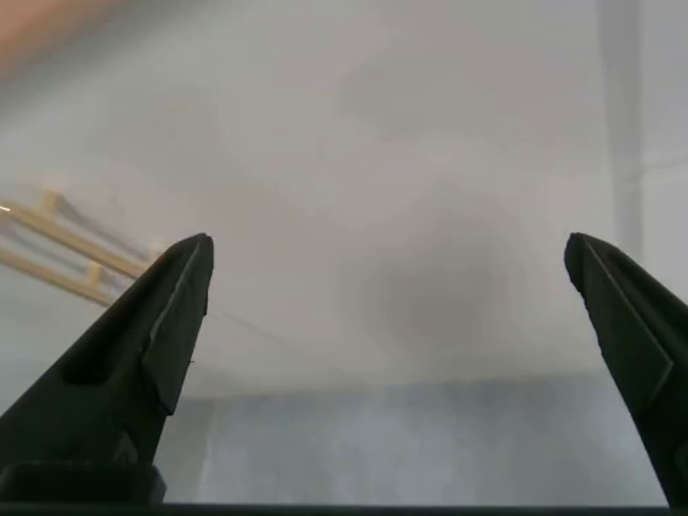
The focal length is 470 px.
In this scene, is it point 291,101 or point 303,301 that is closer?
point 291,101

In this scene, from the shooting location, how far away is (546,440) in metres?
0.692

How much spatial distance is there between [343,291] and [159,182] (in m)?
0.187

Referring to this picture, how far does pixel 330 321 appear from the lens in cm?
49.0

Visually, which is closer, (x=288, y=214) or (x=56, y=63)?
(x=56, y=63)

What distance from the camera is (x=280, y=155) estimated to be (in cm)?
27.5

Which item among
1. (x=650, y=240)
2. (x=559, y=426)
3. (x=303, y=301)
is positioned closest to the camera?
(x=650, y=240)

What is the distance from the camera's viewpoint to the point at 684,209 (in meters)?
0.290

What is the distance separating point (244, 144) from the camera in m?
0.269

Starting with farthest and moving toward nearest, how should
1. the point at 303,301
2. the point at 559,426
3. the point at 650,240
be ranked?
the point at 559,426 → the point at 303,301 → the point at 650,240

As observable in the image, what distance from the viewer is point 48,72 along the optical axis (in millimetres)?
231

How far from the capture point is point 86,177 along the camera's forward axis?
30.3 cm

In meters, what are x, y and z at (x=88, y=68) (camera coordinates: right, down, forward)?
(-0.122, -0.091, 0.226)

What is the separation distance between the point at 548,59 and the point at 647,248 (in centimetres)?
19.5

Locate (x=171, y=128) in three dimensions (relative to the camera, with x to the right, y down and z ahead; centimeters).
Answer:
(-9.5, -7.2, 26.0)

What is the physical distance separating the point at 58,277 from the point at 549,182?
1.267 feet

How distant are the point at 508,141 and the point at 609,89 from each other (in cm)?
5.3

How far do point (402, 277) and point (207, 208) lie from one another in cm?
16.6

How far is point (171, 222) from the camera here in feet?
1.135

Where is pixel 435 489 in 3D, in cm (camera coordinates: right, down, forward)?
(14.6, 36.9, 74.5)

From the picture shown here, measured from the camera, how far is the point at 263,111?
9.67 inches

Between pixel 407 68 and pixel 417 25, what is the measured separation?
22 mm
